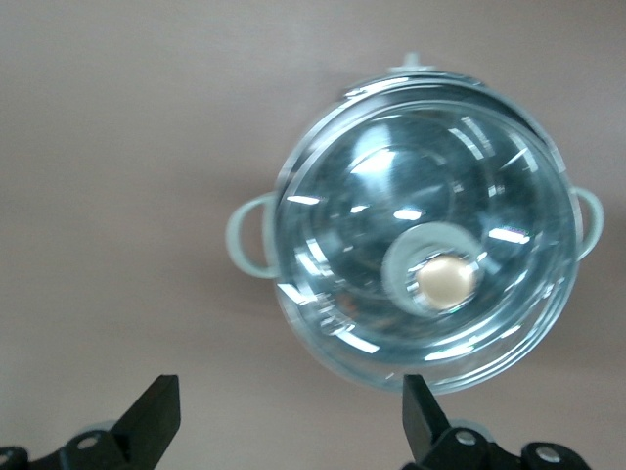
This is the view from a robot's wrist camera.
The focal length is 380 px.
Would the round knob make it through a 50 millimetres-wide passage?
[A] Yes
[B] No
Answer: [A]
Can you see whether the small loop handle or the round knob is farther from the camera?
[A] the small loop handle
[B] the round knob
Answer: [A]
